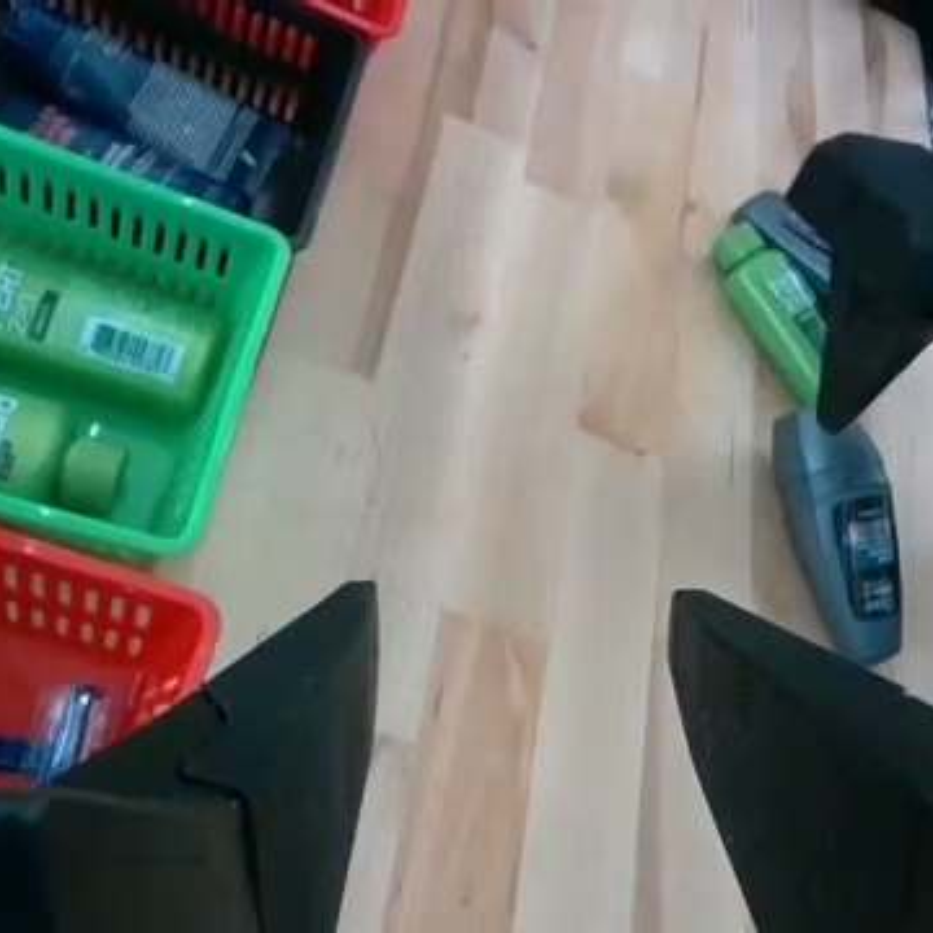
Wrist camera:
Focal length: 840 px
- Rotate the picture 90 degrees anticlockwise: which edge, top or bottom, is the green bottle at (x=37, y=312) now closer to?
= bottom
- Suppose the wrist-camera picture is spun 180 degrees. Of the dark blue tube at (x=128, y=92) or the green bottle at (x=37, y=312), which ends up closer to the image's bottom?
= the dark blue tube
